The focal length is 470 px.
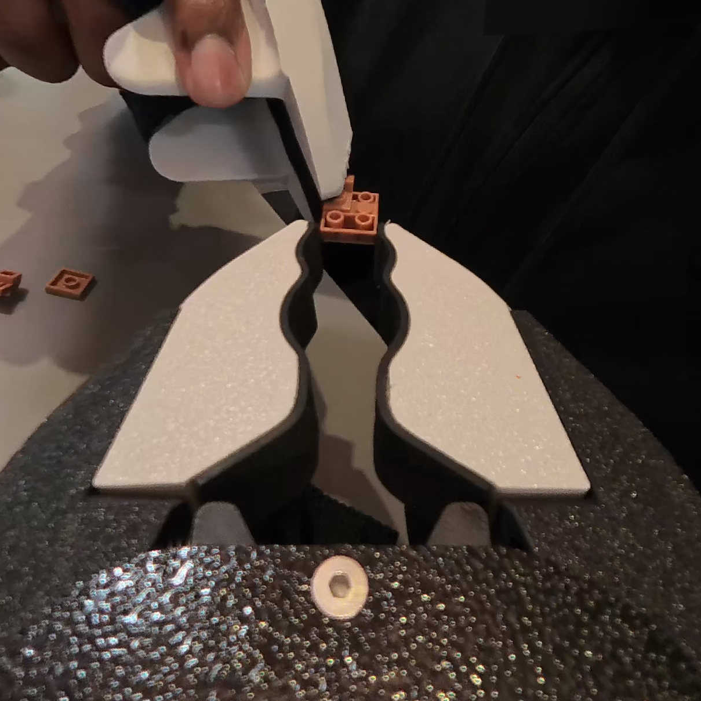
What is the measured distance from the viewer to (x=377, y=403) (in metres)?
0.077

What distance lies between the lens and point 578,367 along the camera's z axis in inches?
3.27

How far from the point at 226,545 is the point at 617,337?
190 mm

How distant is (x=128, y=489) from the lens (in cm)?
6.6

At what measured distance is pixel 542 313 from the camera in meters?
0.214

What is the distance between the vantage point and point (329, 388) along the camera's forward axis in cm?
23.5

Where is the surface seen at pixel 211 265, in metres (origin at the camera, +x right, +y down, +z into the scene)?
(-0.081, -0.052, 0.267)

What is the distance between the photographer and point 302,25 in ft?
0.358

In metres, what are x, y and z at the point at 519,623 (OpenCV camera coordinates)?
(0.017, 0.026, 0.052)

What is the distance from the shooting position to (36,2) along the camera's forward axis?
0.378 feet

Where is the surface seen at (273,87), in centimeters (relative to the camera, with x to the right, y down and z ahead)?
(-2.1, -7.1, 11.4)

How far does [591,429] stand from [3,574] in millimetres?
78

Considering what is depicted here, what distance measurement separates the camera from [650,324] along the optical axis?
0.620ft

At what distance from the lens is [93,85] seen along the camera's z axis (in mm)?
380

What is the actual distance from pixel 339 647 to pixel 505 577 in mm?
19
